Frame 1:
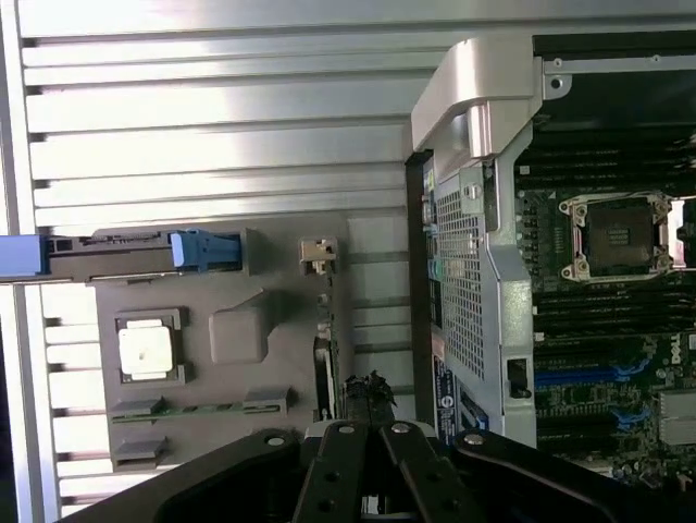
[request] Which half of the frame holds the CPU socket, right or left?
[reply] right
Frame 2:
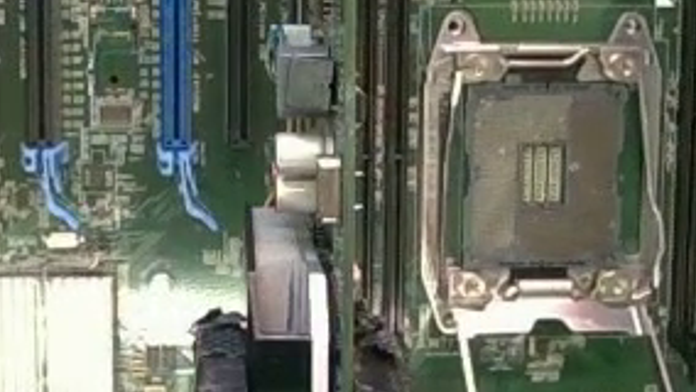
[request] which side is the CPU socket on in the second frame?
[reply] right
